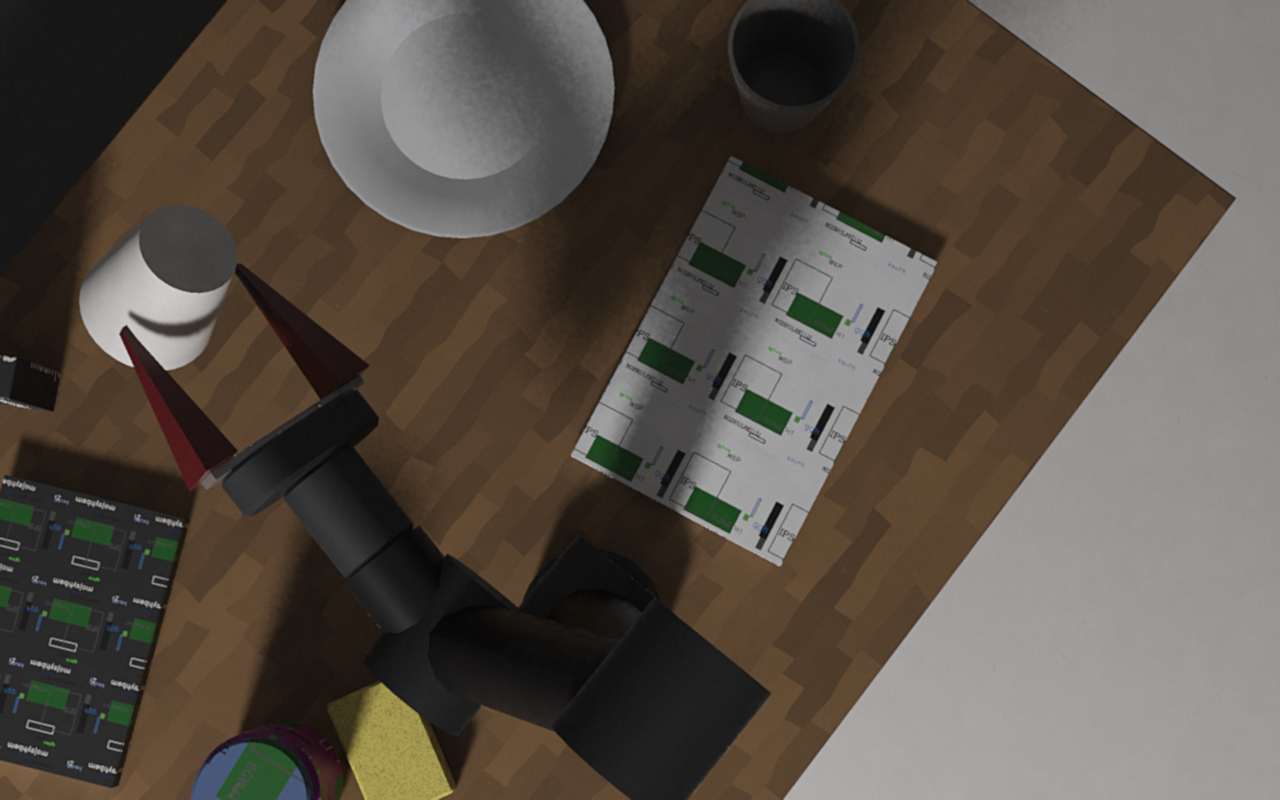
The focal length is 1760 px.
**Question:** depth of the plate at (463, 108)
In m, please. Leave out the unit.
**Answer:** 1.28

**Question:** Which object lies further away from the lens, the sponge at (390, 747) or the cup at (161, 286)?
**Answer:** sponge

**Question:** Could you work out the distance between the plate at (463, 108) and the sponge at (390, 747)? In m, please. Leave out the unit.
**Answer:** 0.46

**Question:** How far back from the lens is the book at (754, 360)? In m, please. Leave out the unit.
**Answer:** 1.25

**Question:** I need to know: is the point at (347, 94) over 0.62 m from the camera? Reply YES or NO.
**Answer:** YES

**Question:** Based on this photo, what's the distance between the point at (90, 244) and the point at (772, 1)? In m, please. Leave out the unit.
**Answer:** 0.52

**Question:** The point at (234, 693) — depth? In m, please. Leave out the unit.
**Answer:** 1.24

